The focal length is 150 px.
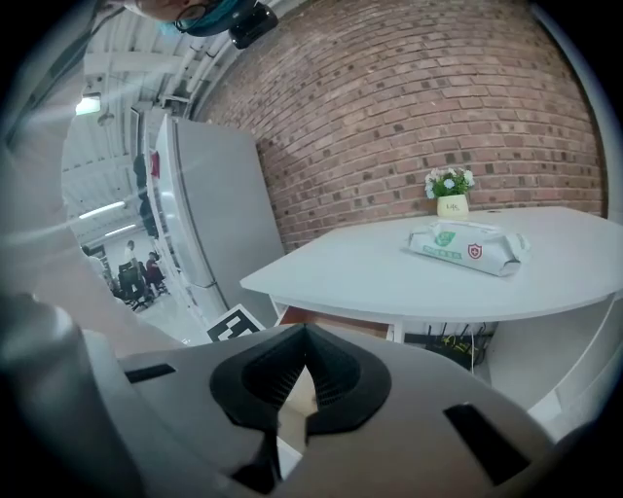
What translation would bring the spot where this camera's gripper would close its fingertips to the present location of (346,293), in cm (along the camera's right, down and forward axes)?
(5.7, 0.7, 8.8)

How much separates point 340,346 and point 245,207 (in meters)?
0.827

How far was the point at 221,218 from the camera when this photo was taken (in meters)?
0.637

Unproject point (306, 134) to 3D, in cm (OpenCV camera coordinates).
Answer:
(-2.0, -63.5, 68.8)

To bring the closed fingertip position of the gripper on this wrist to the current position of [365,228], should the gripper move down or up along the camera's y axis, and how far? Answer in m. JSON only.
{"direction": "up", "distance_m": 0.147}

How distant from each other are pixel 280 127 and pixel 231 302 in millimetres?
1032

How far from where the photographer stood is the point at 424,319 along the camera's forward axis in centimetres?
11.9

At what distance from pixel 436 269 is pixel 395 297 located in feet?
0.281

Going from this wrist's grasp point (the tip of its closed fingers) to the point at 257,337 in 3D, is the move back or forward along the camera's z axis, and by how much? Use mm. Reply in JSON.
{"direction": "back", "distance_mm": 22}

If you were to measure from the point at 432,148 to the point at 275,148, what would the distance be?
33.41 inches

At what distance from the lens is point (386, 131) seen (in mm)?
502

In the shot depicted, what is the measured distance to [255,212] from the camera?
809 millimetres

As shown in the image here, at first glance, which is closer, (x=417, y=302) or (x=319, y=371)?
(x=319, y=371)

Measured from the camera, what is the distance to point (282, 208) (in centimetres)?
95.2

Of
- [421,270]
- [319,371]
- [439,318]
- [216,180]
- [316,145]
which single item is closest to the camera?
[319,371]

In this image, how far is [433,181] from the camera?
0.432 metres

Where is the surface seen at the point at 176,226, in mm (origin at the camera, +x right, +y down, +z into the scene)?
(-614, -110, 538)

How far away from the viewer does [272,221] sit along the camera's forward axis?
91.9cm

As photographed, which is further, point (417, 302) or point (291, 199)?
point (291, 199)

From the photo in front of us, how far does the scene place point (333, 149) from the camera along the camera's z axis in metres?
0.653

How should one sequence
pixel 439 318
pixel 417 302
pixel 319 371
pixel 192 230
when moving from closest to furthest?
pixel 319 371, pixel 439 318, pixel 417 302, pixel 192 230

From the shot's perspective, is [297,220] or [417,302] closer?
[417,302]

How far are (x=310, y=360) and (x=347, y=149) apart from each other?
79.7 cm

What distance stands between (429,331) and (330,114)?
1.228 meters

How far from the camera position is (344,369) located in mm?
66

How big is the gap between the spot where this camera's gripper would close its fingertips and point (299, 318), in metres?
0.382

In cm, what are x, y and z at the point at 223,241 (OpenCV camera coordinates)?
(-41.2, -3.9, 64.2)
